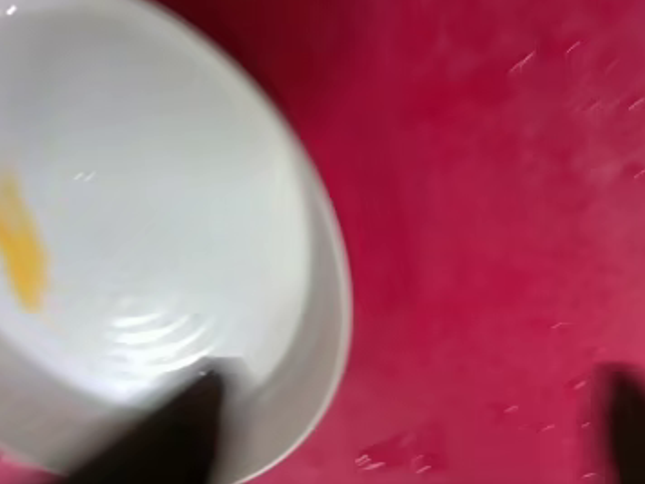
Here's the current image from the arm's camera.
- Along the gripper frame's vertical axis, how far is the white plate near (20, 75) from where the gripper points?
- Up 2.2 cm.
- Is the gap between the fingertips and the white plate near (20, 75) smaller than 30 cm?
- Yes.
